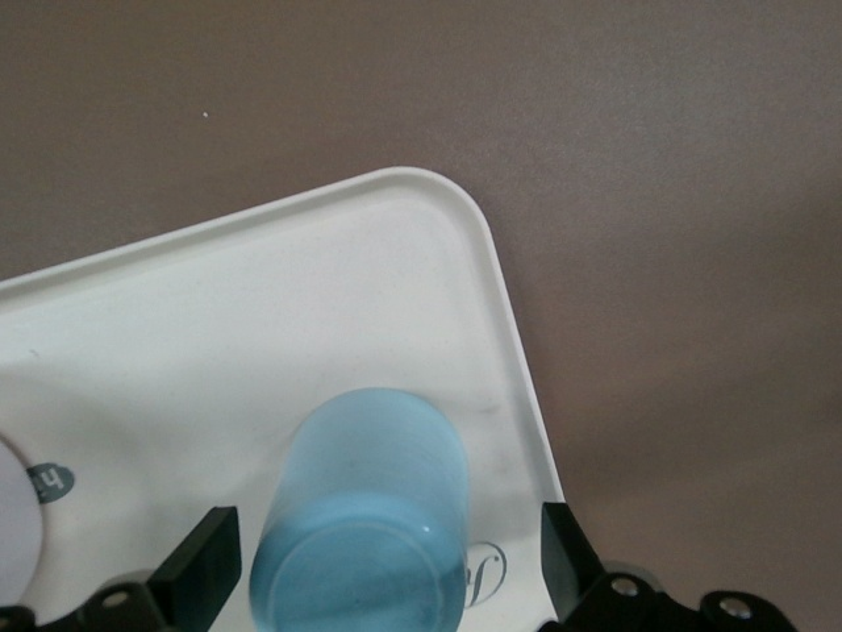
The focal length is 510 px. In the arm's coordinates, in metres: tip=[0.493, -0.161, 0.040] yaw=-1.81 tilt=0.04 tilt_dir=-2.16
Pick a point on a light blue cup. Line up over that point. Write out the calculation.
Light blue cup: at (365, 510)
Going straight down, the gripper lands at: (393, 514)
Offset right in the picture ≈ -0.005 m
Offset up in the picture ≈ 0.020 m
Picture right, in the arm's axes = (cos(yaw), sin(yaw)) = (cos(-1.81), sin(-1.81)) = (-0.237, -0.972)
Picture up, in the arm's axes = (-sin(yaw), cos(yaw)) = (0.972, -0.237)
Move = offset right × picture right + offset up × picture up = -0.005 × (-0.237, -0.972) + 0.020 × (0.972, -0.237) = (0.021, 0.000) m
New position = tip + move = (0.493, -0.161) + (0.021, 0.000) = (0.514, -0.161) m
Length of the move = √(0.021² + 0.000²) = 0.021 m
Lined up before the move (within 0.02 m)? 0.021 ≥ 0.02, so no
